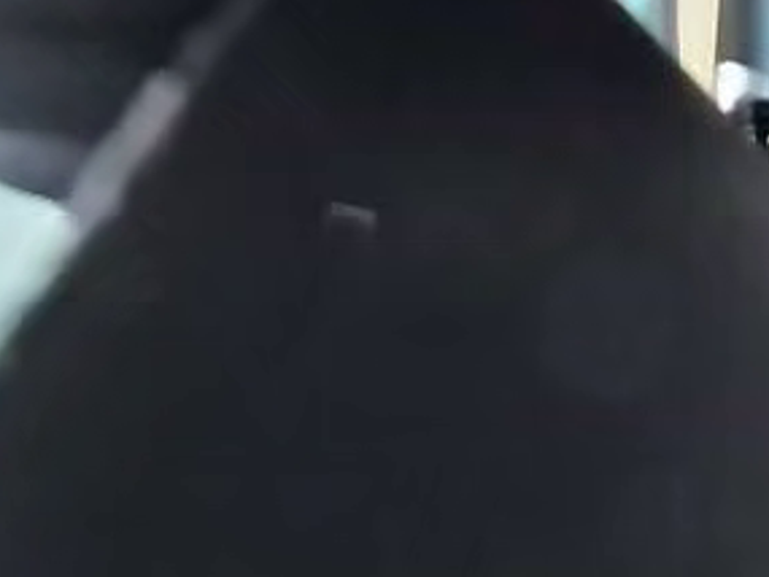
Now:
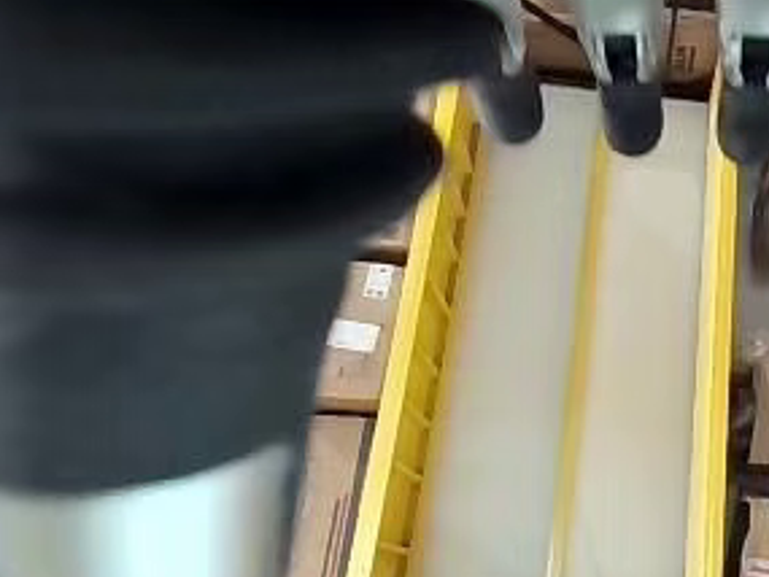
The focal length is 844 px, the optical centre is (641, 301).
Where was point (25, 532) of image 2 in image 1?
moved
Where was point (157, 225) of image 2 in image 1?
on the gripper
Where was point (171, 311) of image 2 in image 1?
on the gripper
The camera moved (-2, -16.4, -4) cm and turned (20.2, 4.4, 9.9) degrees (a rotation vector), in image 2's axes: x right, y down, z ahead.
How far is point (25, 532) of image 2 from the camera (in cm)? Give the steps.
Same point in image 1: it moved, so can't triangulate
Depth ~ 7.3 cm
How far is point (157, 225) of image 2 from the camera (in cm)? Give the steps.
Same point in image 1: it moves with the camera, so can't triangulate
Depth ~ 6.3 cm
